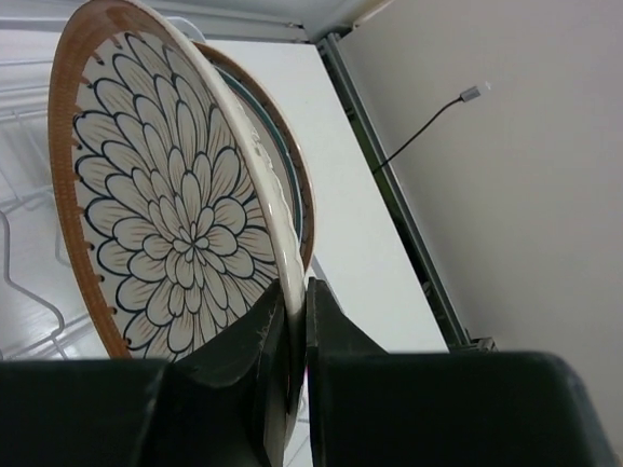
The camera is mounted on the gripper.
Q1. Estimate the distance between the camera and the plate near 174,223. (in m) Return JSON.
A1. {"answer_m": 0.201}

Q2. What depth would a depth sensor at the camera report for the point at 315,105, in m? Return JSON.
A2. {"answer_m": 0.685}

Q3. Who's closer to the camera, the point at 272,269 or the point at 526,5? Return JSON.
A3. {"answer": "point at 272,269"}

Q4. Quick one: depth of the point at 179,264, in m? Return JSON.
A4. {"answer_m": 0.207}

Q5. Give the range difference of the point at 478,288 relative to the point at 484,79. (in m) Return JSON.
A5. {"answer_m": 0.137}

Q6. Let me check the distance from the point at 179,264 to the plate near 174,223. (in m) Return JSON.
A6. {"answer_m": 0.021}

